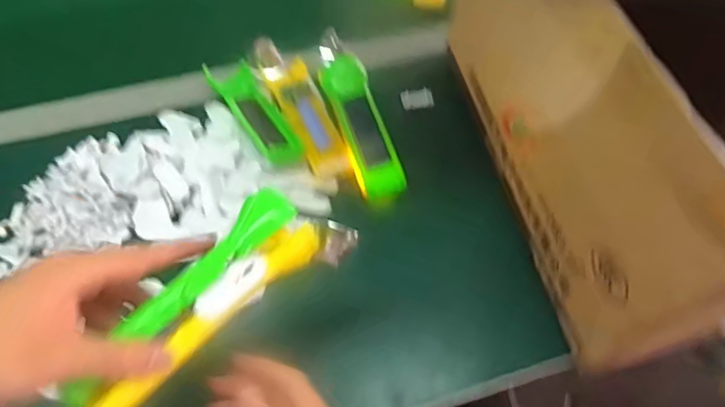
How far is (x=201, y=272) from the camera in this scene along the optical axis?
308 mm

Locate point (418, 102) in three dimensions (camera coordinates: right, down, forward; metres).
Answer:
(0.065, -0.119, 0.633)

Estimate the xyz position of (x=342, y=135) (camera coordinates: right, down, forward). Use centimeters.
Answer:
(-2.2, -7.3, 57.4)

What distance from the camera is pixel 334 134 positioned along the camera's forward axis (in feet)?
1.87

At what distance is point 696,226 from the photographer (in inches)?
12.36

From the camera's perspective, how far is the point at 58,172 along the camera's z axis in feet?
1.81

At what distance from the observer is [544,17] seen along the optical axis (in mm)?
420

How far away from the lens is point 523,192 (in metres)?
0.52

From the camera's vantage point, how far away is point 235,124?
22.93 inches

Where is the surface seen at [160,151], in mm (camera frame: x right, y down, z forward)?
(-214, -55, 566)

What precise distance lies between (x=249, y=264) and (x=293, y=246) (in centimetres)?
3.0

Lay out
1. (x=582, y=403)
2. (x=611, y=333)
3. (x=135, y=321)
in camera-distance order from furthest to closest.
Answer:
1. (x=582, y=403)
2. (x=611, y=333)
3. (x=135, y=321)

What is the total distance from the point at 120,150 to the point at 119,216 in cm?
8.4

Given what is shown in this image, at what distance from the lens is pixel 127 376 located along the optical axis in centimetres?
28.1

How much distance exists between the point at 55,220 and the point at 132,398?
304 mm

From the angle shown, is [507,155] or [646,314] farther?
[507,155]

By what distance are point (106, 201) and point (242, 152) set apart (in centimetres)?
14.4

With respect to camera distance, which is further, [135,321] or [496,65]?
[496,65]

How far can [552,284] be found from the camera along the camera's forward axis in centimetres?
49.4

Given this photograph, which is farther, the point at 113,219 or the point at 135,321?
the point at 113,219

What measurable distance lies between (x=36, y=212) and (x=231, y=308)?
33.0 cm

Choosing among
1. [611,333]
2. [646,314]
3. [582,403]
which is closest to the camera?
[646,314]

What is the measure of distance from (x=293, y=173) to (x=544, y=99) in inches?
10.25
